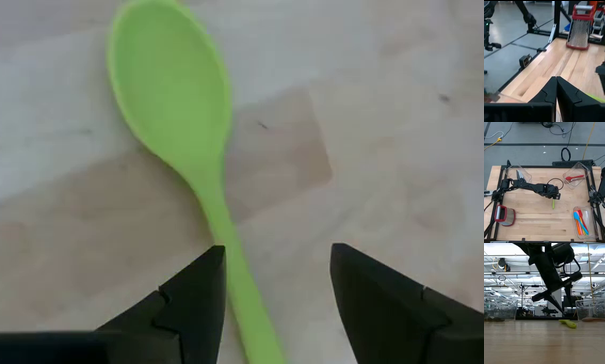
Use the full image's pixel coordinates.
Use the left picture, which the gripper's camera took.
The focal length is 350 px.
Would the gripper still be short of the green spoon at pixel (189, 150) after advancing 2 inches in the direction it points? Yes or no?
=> no
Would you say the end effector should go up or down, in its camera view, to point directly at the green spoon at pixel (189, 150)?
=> up
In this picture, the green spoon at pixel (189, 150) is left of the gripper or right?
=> left
